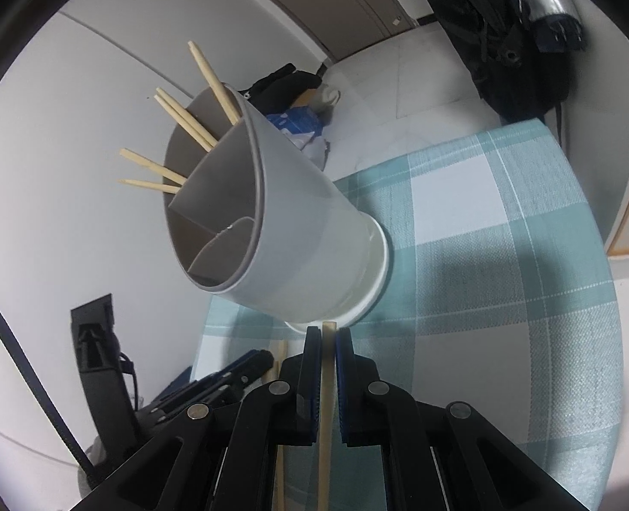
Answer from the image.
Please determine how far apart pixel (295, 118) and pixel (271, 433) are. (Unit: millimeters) The distance is about 1336 mm.
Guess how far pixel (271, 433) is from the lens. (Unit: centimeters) It's 6.0 cm away.
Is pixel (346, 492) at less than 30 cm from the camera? yes
